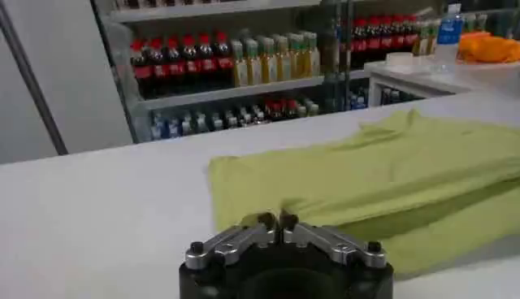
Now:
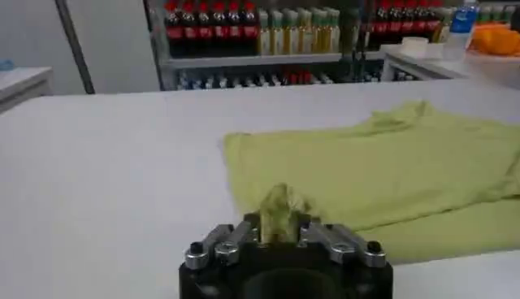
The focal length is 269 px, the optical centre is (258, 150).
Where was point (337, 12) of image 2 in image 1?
[314, 35]
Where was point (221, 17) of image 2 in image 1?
[192, 51]
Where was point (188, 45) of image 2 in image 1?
[159, 83]
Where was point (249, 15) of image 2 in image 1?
[222, 47]
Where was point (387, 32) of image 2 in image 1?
[368, 50]
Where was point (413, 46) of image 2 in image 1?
[398, 62]
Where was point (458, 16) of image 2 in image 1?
[444, 27]
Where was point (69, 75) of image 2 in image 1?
[33, 127]
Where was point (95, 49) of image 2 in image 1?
[61, 97]
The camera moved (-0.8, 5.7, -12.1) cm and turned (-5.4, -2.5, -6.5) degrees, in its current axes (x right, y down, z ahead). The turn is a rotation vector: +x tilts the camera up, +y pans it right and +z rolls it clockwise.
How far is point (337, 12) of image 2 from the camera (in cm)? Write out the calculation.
Match in image 1: (314, 35)
Lens distortion: small
Corrected for the turn = (314, 35) rotated by (5.4, 2.5, 6.5) degrees = (344, 10)
Shift in x = 344 - 337 = 7 px, too small to triangulate
Depth ≈ 130.0 cm
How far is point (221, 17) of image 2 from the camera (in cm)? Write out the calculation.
Match in image 1: (192, 51)
Lens distortion: small
Corrected for the turn = (192, 51) rotated by (5.4, 2.5, 6.5) degrees = (215, 16)
Shift in x = 215 - 221 = -6 px, too small to triangulate
Depth ≈ 124.6 cm
